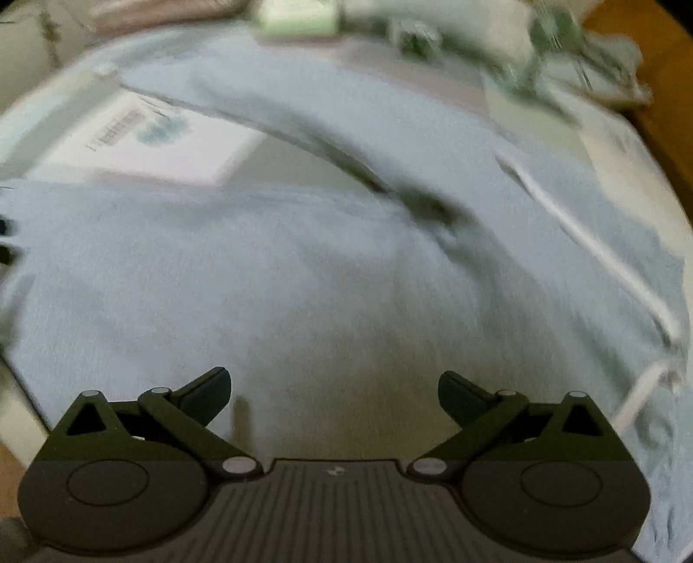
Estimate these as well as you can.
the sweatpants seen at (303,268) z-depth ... 19 cm
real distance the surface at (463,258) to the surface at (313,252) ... 10 cm
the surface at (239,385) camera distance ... 16 cm
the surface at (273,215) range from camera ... 22 cm
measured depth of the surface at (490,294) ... 19 cm
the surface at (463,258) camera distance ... 21 cm
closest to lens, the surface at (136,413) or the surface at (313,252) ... the surface at (136,413)
